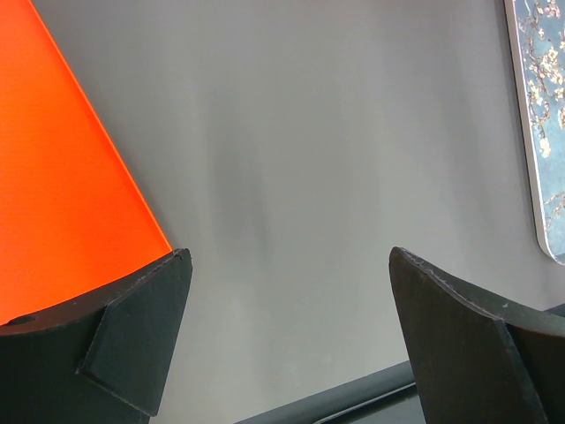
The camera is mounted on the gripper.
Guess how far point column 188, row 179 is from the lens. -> 11.5 in.
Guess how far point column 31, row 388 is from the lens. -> 2.4 in.
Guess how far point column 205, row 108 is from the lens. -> 11.8 in.
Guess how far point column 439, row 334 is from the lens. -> 3.9 in.
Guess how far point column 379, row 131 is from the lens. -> 14.3 in.
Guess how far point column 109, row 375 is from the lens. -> 3.3 in.
